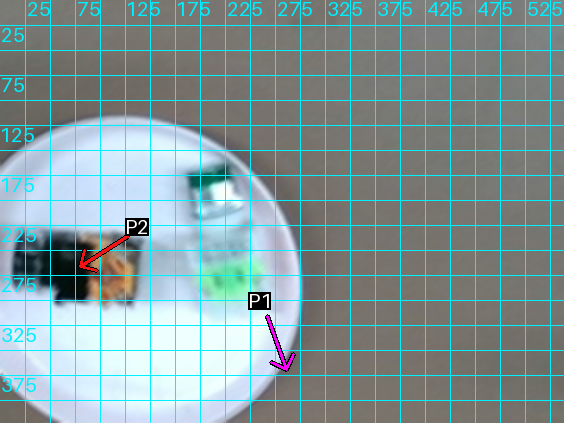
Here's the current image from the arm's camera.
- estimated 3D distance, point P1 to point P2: 5.2 in.
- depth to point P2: 16.5 in.
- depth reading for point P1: 18.3 in.
